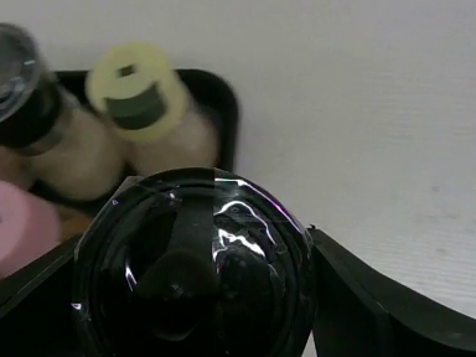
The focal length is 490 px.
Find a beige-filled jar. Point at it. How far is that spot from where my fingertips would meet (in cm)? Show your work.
Where the fingertips would meet: pixel (199, 243), depth ~ 14.9 cm
Beige-filled jar: pixel (134, 88), depth ~ 25.7 cm
Ahead = object depth - fingertip depth = 25.7 - 14.9 = 10.8 cm
Right of the fingertips ~ -3.8 cm
Down from the fingertips ~ -6.8 cm
Straight-line distance = sqrt(ahead**2 + right**2 + down**2) = sqrt(10.8**2 + (-3.8)**2 + (-6.8)**2) = 13.3 cm
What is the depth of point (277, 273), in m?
0.114
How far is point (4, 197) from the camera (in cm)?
24.9
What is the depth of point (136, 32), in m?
0.407
